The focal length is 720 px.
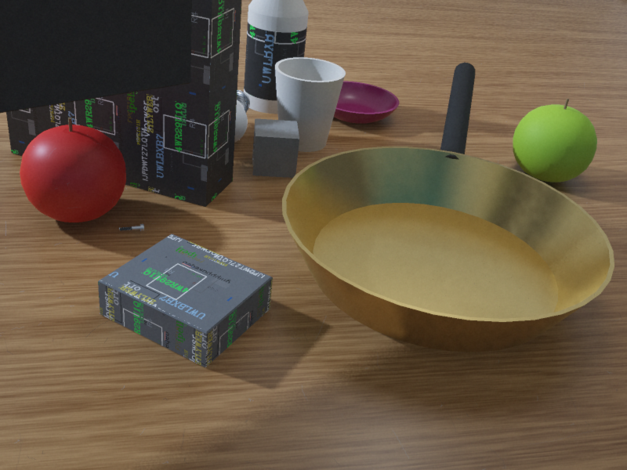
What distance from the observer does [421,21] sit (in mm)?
1159

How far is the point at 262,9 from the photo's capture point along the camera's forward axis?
0.72 metres

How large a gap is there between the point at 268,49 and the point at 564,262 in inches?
14.53

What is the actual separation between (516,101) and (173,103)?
1.616 feet

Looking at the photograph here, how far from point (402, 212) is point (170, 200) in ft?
0.64

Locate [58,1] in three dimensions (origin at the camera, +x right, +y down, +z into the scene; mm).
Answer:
(-139, -127, 392)

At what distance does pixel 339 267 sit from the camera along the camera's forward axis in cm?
53.0

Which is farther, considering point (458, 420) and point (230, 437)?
point (458, 420)

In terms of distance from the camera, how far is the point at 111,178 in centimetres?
52.7

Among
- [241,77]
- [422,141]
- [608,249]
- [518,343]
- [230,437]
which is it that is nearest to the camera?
[230,437]

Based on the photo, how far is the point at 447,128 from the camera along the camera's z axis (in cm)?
66.1

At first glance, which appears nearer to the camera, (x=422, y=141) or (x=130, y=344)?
(x=130, y=344)

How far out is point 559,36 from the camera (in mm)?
1172

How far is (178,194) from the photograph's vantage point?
0.59 meters

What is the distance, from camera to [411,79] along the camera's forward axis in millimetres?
915

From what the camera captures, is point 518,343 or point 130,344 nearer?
point 130,344

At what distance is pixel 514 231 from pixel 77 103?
37.4 centimetres

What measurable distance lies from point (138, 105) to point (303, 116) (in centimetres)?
17.0

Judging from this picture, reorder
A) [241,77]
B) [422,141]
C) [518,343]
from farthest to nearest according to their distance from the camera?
[241,77] → [422,141] → [518,343]

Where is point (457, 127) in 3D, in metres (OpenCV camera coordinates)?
(0.131, -0.098, 0.657)

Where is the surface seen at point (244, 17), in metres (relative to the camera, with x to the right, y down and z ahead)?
(-0.103, -0.324, 1.072)

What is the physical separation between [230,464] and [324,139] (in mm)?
398

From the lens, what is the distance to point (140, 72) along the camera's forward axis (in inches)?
17.44
